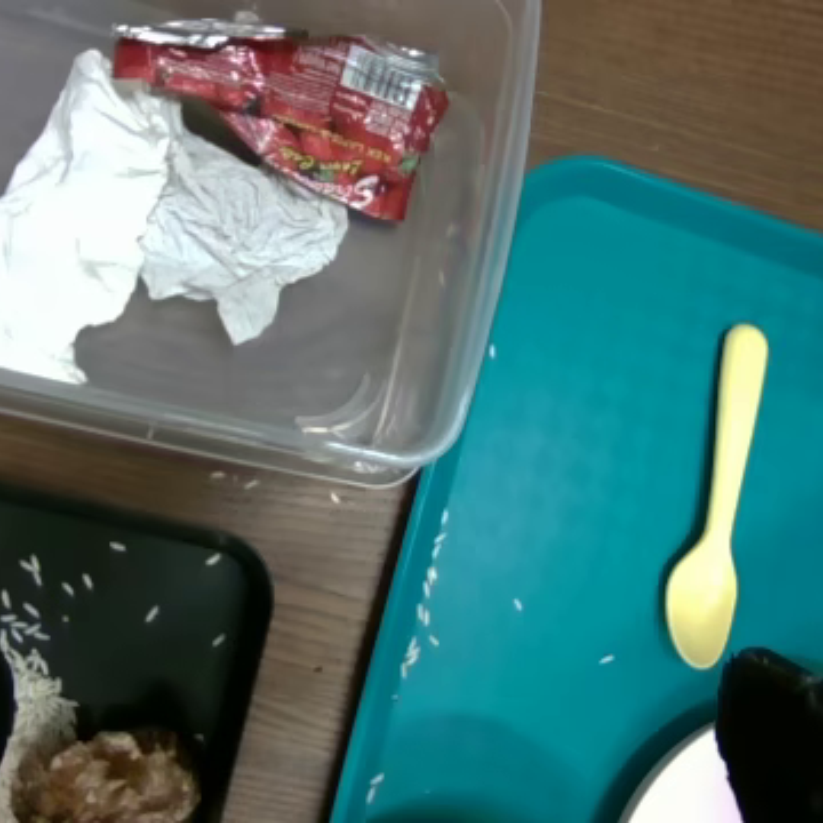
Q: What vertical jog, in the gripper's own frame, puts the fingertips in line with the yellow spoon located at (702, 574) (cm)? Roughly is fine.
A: Down: 14 centimetres
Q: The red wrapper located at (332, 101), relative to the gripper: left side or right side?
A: Left
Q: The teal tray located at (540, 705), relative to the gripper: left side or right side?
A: Right
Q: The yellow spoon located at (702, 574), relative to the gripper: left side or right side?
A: Right
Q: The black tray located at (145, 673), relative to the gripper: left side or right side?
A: Left
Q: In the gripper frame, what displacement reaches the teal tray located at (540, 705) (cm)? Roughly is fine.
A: Right: 8 centimetres, then down: 18 centimetres, then forward: 16 centimetres
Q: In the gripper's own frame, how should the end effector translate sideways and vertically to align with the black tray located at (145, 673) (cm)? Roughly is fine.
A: Left: 9 centimetres, then down: 16 centimetres
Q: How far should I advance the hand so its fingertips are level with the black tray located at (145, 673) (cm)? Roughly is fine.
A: 15 centimetres
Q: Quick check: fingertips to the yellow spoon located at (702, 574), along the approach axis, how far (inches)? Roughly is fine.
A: 8 inches
